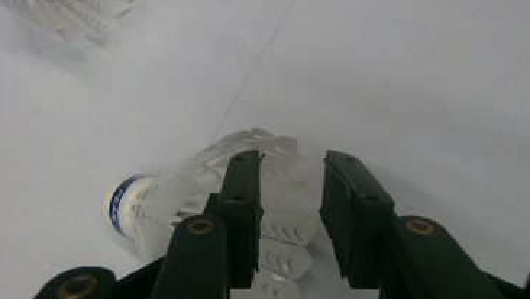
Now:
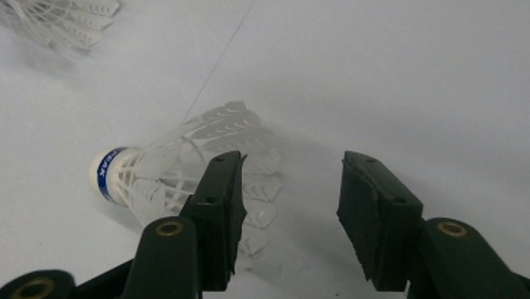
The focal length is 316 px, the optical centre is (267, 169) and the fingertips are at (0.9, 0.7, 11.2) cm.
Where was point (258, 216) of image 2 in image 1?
[290, 264]
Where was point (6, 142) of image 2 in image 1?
[11, 142]
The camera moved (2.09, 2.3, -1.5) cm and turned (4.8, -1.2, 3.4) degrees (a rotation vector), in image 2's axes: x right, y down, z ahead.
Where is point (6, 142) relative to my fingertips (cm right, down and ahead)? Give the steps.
Match in image 1: (11, 142)
Lens distortion: small
Corrected for the turn = (11, 142) rotated by (-4.8, 1.2, -3.4) degrees = (22, 183)
Disparity in y = 183 - 142 = 41 px
Pixels from centre = 183 - 169 = 14 px
Depth = (focal length * move down - pixels from centre * move ahead) / disparity = (316 * 2.3 - 14 * (-1.5)) / 41 = (726.8 - (-21)) / 41 = 747.8 / 41 = 18.2 cm
Right of the camera ≈ -15.2 cm
Down from the camera ≈ -1.6 cm
Offset = (right, down, depth) - fingertips = (-15.2, -1.6, 18.2) - (0.9, 0.7, 11.2) = (-16.1, -2.3, 7.0) cm
If I closed now, would that point be between the fingertips? no
